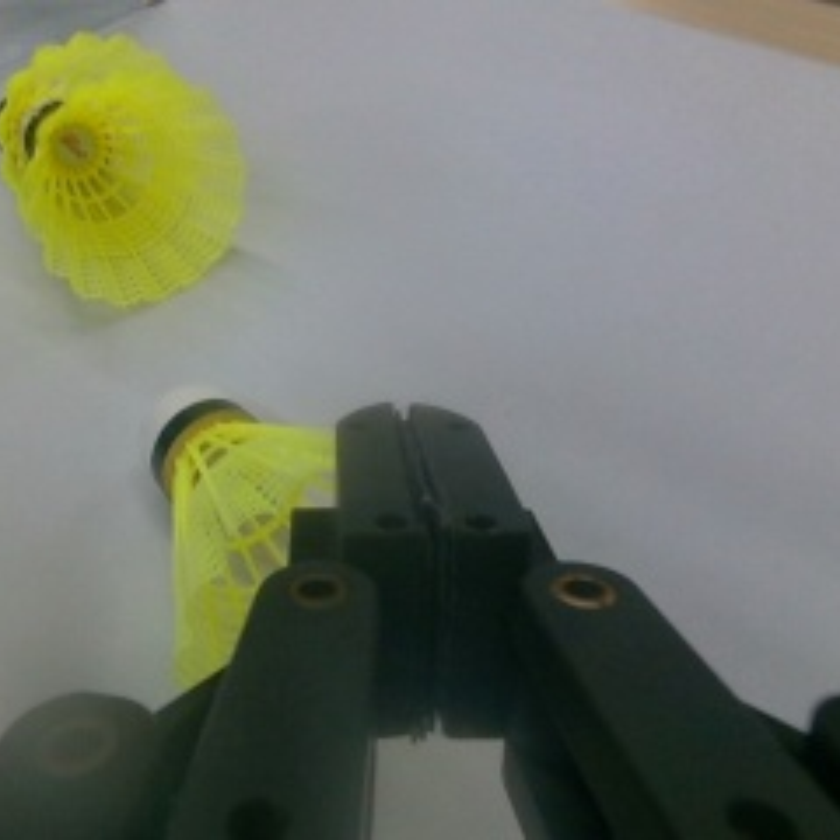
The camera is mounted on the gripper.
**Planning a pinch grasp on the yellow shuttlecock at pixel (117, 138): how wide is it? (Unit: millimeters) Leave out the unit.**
64

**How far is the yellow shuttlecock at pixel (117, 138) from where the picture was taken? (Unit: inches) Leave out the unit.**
9.5

